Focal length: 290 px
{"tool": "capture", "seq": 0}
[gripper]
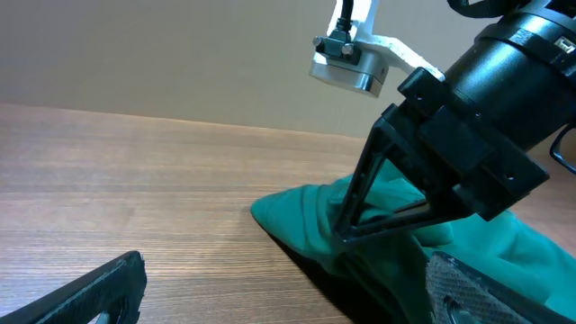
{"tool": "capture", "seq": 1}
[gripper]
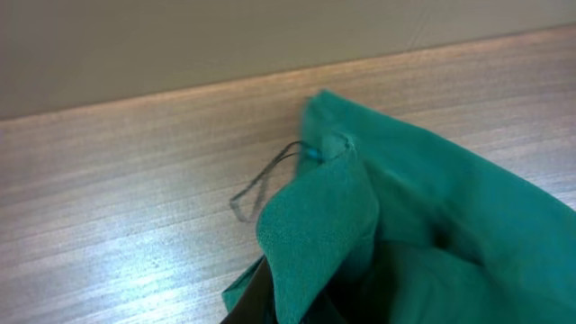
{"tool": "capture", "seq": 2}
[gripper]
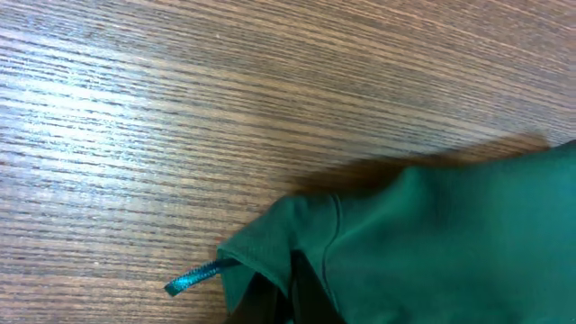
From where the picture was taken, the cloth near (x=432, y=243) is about 11.8 cm away.
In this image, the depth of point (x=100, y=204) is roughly 9.5 cm.
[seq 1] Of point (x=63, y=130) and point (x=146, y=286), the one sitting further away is point (x=63, y=130).
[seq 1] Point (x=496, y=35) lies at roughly 42.1 cm from the camera.
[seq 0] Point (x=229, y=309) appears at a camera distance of 26.5 cm.
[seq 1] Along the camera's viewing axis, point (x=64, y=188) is 35.0 cm out.
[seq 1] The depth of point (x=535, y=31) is 42.5 cm.
